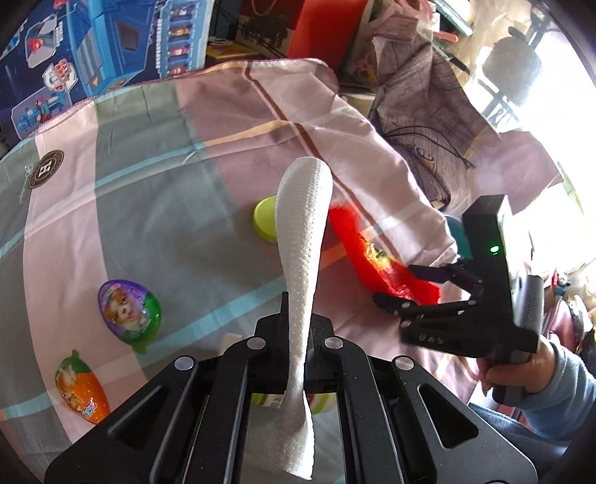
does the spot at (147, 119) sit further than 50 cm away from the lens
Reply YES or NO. NO
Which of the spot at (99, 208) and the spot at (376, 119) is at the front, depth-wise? the spot at (99, 208)
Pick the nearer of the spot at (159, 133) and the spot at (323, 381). the spot at (323, 381)
